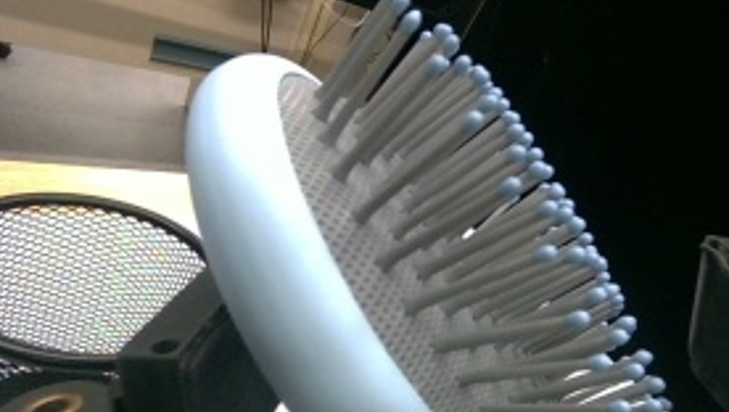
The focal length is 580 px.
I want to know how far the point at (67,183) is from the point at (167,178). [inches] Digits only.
3.1
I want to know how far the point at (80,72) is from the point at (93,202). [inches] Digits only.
80.7
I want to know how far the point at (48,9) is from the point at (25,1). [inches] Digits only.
1.6
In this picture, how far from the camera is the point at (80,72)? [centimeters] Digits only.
205.4
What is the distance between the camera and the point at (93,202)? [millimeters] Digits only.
233
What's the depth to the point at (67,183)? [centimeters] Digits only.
44.1
